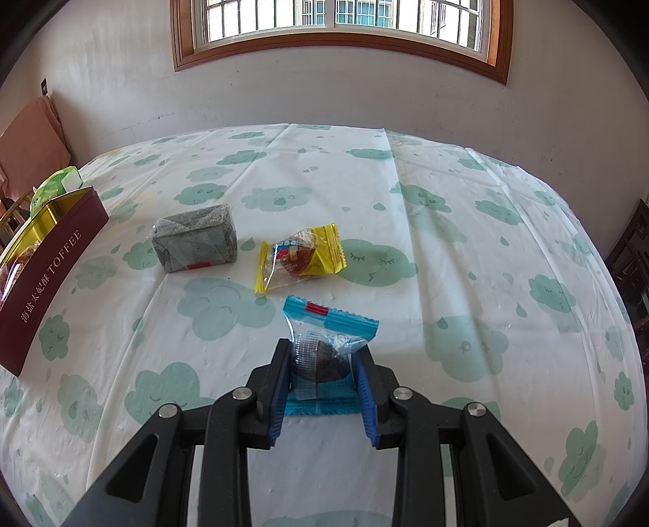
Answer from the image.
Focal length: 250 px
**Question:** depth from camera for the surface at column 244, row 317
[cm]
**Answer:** roughly 14.3 cm

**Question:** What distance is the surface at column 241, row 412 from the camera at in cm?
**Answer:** roughly 6.9 cm

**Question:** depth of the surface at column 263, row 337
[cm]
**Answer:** roughly 13.5 cm

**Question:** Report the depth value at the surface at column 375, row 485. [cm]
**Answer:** roughly 8.3 cm

